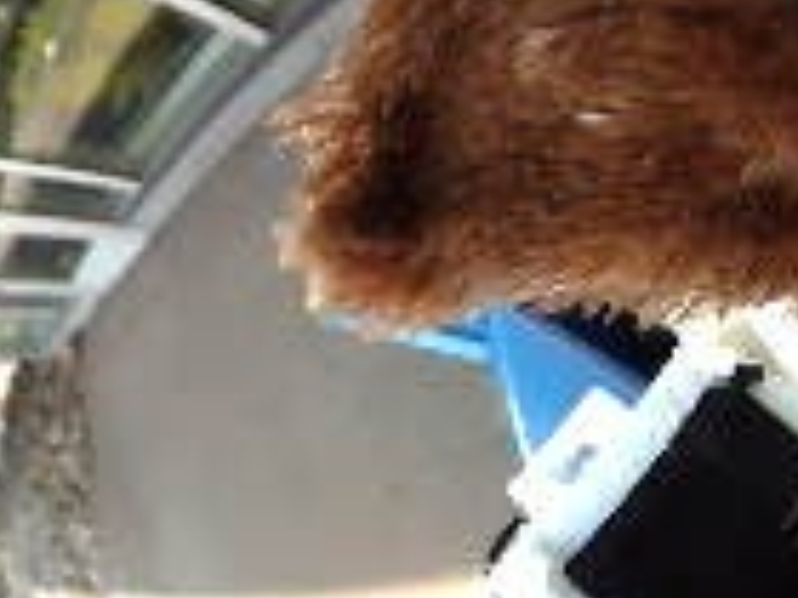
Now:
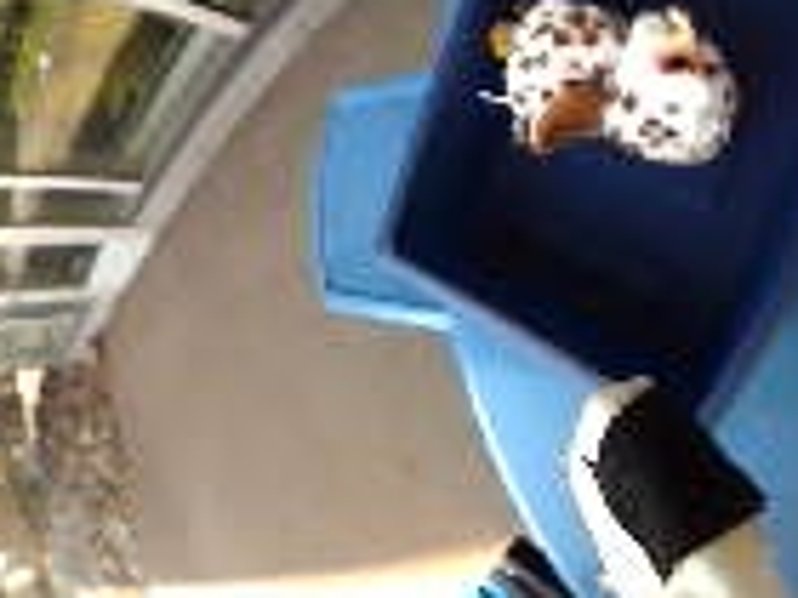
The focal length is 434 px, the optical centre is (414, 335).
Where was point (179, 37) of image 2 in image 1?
[195, 39]
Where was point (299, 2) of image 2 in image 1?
[320, 19]
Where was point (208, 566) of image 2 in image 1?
[172, 579]
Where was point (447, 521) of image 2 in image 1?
[432, 551]
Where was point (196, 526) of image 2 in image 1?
[163, 537]
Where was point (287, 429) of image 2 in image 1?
[269, 446]
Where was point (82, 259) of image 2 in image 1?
[70, 254]
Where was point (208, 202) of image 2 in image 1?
[205, 208]
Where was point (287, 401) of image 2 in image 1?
[271, 416]
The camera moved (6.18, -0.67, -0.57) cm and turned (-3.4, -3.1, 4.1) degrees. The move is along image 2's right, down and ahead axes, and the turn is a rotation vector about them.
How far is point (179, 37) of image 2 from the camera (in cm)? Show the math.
Match in image 1: (195, 39)
Lens distortion: too large to triangulate
Depth: about 134.3 cm
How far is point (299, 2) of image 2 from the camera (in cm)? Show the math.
Match in image 1: (320, 19)
Lens distortion: too large to triangulate
Depth: about 126.7 cm
